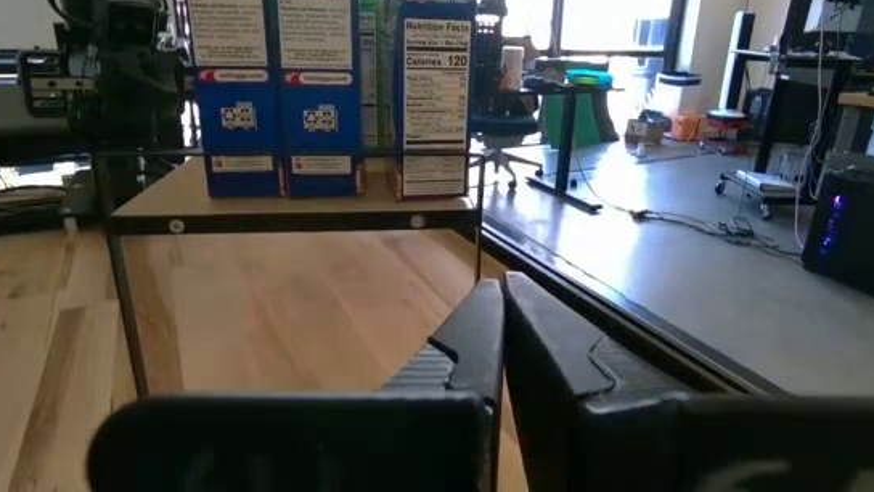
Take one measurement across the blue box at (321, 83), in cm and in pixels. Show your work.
Physical size ≈ 4.1 cm
Endpoints: (282, 85), (359, 82)
Size in the image = √((359 − 282)² + (85 − 82)²) = 77 px
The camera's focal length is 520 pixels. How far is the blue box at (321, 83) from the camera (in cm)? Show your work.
Depth = focal length × physical size ÷ size in the image = 520 × 4.1 ÷ 77 = 27.7 cm
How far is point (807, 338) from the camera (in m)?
1.97
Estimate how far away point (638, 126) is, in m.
4.40
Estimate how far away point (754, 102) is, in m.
4.39
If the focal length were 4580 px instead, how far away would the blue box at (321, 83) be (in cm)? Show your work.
Depth = focal length × physical size ÷ size in the image = 4580 × 4.1 ÷ 77 = 243.9 cm
